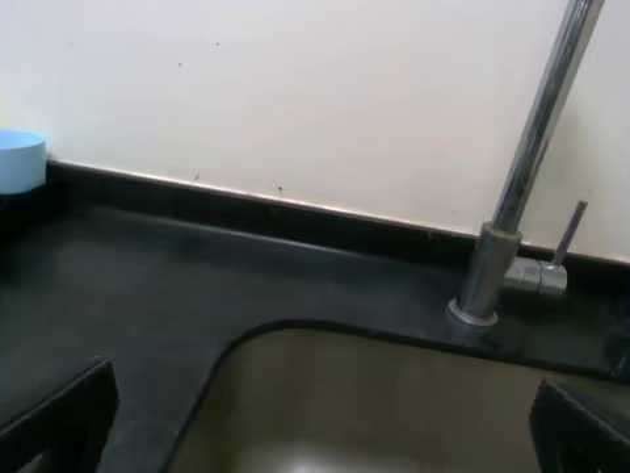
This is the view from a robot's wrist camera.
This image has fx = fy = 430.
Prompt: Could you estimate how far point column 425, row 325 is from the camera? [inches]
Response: I'd say 15.7 in.

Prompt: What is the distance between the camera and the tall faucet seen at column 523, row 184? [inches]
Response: Approximately 14.3 in.

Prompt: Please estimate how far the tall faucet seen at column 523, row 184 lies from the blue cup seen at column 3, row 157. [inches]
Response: Estimated: 19.7 in.

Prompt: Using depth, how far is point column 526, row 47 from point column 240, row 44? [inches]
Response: Best guess: 11.2 in.

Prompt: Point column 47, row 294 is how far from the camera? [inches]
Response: Its depth is about 14.6 in.

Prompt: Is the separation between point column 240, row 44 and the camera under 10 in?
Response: No

